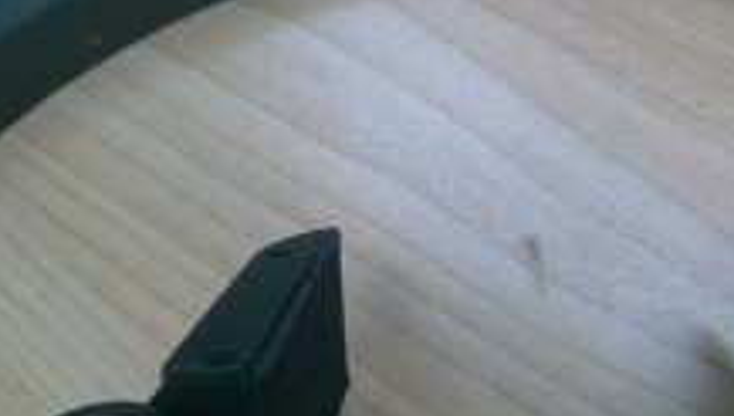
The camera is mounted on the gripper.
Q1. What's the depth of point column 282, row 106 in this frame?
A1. approx. 5.6 inches

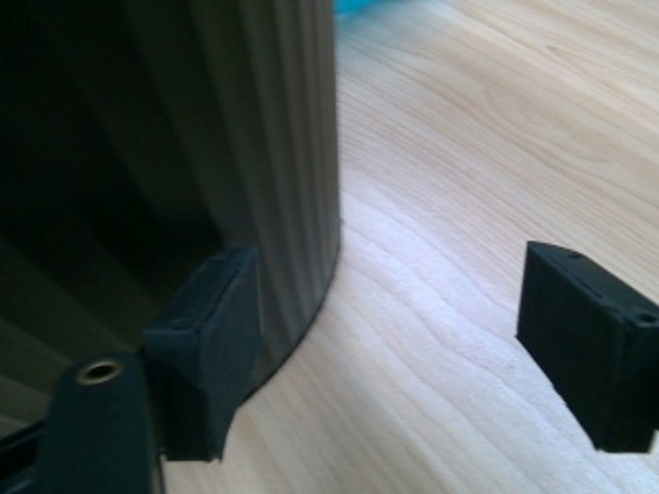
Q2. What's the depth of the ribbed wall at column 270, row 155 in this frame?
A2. approx. 3.7 inches

